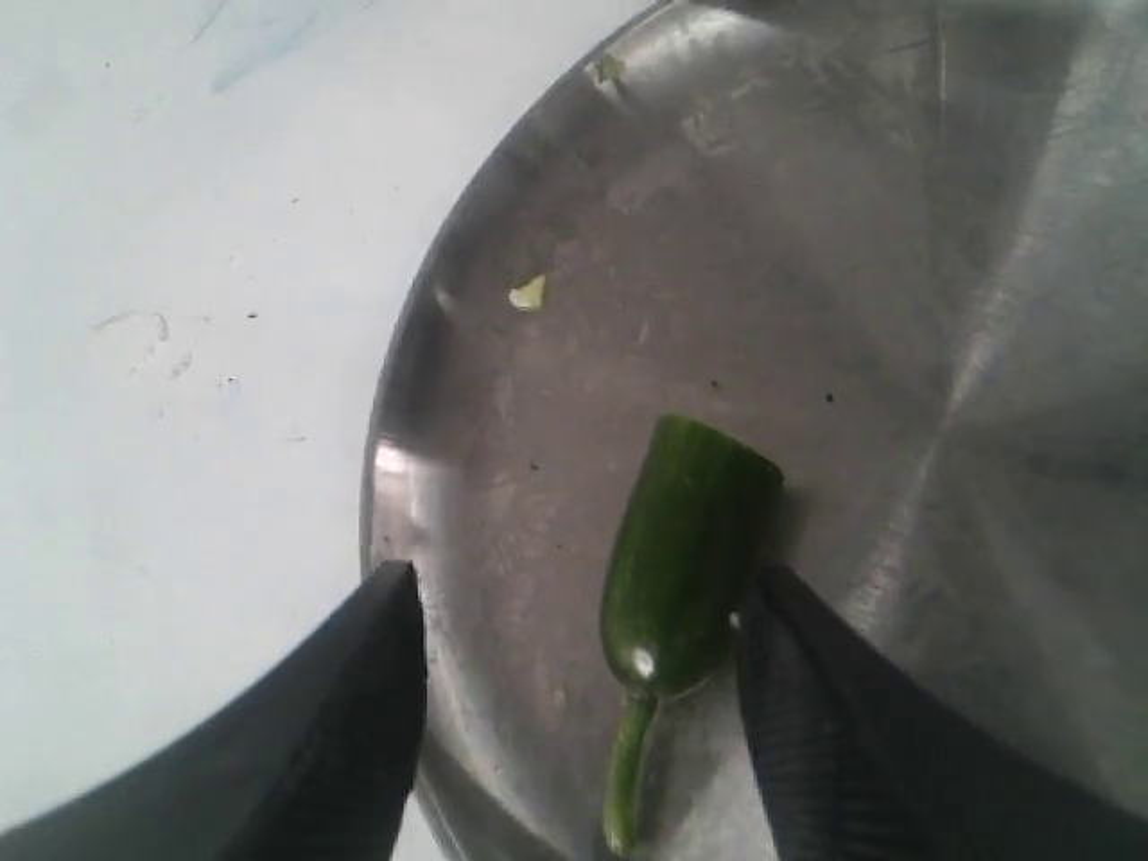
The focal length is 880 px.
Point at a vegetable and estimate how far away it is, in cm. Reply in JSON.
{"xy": [704, 494], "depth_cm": 17.1}
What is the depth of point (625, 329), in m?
0.22
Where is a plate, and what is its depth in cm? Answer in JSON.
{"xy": [834, 232], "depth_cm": 20.5}
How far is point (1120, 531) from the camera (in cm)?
16.3
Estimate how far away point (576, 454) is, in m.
0.21
